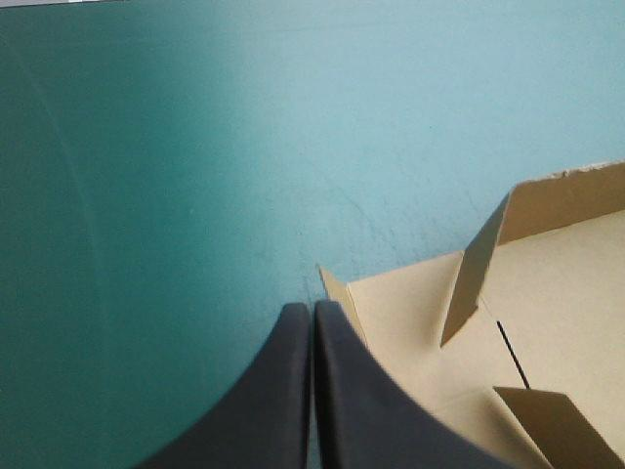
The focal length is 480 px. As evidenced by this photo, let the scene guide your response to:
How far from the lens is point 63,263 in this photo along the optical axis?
369mm

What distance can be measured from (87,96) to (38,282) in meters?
0.172

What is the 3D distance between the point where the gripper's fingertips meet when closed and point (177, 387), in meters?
0.251

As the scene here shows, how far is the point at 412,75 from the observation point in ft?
1.533

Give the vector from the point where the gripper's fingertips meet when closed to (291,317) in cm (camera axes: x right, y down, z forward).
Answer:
(-0.5, -0.8, -1.4)

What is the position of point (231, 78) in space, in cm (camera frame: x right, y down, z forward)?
(-7.2, -12.3, 45.2)

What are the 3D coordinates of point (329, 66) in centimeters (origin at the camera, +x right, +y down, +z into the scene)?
(2.0, -13.8, 46.5)

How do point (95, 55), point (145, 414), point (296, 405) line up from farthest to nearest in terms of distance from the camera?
point (95, 55) > point (145, 414) > point (296, 405)

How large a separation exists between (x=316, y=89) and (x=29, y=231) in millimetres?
269

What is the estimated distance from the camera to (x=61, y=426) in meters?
0.324

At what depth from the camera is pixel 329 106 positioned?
0.446 m

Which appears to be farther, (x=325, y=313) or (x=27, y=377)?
(x=27, y=377)

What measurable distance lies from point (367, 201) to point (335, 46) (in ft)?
0.563

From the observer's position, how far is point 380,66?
46.9cm

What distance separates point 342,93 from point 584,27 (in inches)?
10.70

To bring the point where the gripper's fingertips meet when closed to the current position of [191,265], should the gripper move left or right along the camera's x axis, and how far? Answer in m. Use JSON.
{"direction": "left", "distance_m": 0.092}

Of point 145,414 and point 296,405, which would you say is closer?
point 296,405

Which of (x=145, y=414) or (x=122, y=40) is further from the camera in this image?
(x=122, y=40)

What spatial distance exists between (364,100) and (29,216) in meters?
0.299

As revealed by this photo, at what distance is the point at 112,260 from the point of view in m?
0.374

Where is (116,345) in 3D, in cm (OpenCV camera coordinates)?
(-13.7, 9.6, 34.7)

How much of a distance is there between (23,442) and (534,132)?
47.0cm

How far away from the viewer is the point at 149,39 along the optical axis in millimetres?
466

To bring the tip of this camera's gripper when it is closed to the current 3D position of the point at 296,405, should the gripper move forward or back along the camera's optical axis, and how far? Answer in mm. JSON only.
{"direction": "back", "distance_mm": 46}

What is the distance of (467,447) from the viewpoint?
6.2cm

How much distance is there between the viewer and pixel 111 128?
423 mm

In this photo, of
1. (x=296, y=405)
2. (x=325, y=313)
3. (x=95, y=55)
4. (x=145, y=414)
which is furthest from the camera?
(x=95, y=55)
